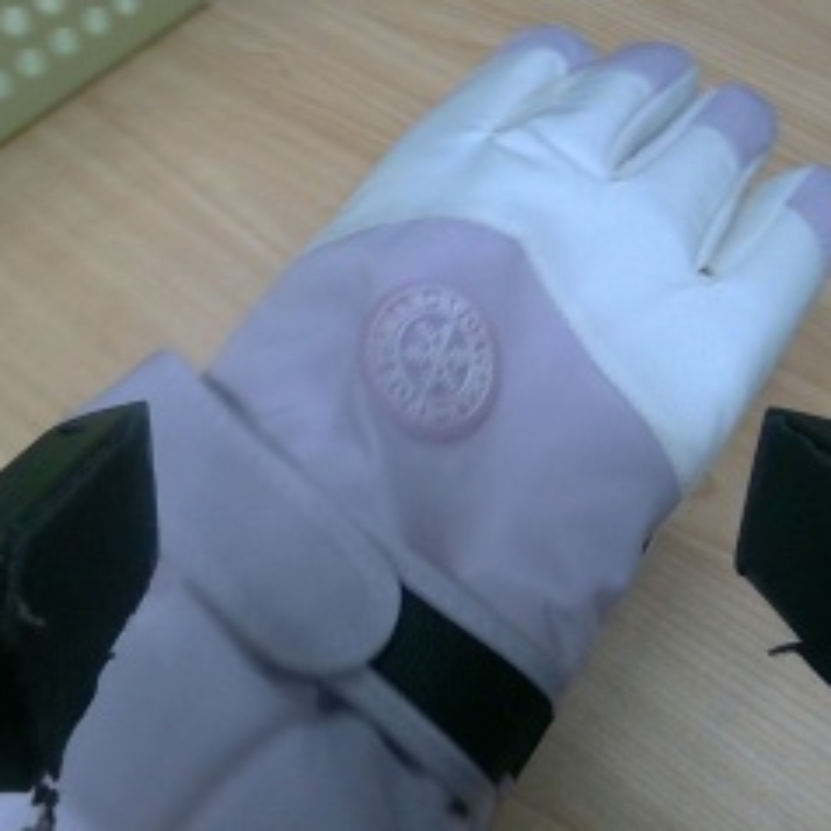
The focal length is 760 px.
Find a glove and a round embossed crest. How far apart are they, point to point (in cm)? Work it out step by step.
Glove: at (438, 441), depth ≈ 14.2 cm
Round embossed crest: at (427, 343), depth ≈ 14.3 cm
Gap in the image plane ≈ 1.8 cm
Depth gap = 14.3 - 14.2 = 0.1 cm
Total distance = √(gap in the image plane² + depth gap²) = √(1.8² + 0.1²) = 1.8 cm
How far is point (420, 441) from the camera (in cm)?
14.1
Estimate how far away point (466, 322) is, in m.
0.147
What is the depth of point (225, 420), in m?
0.136
